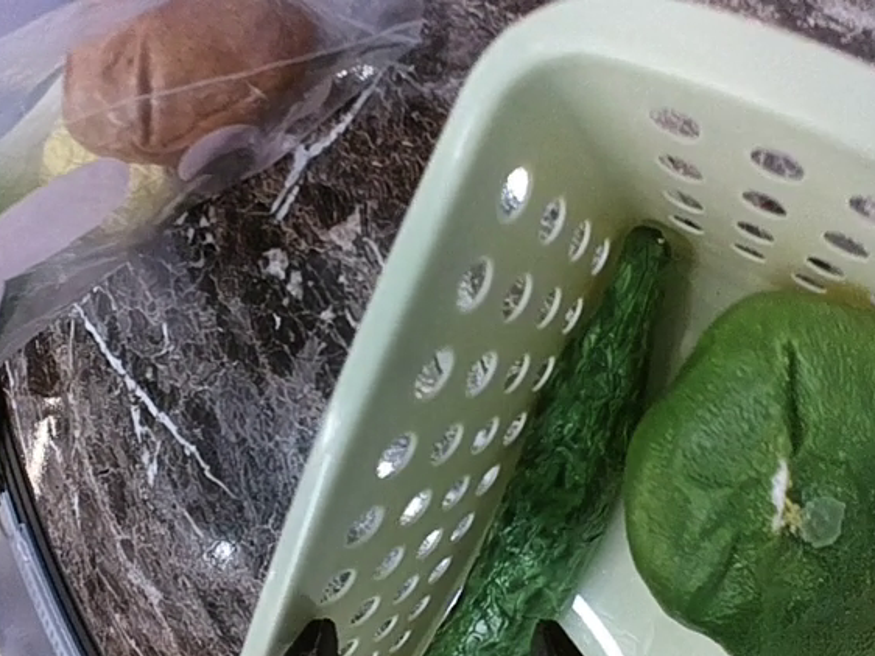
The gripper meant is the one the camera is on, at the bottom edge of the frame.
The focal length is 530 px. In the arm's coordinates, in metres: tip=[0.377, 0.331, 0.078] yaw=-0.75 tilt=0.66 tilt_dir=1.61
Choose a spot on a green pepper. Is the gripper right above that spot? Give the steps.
Green pepper: pixel (773, 485)
Where the gripper would land: (490, 597)
Error right in the picture ≈ 0.057 m
Error up in the picture ≈ 0.034 m
Picture right, in the arm's axes = (cos(yaw), sin(yaw)) = (cos(-0.75), sin(-0.75)) = (0.732, -0.682)
Picture up, in the arm's axes = (-sin(yaw), cos(yaw)) = (0.682, 0.732)
Move = error right * picture right + error up * picture up = 0.057 * (0.732, -0.682) + 0.034 * (0.682, 0.732) = (0.065, -0.014) m
New position = tip + move = (0.377, 0.331) + (0.065, -0.014) = (0.442, 0.317) m
Distance to move = sqrt(0.065^2 + (-0.014)^2) = 0.066 m
Lined up (within 0.02 m)? 0.066 >= 0.02, so no
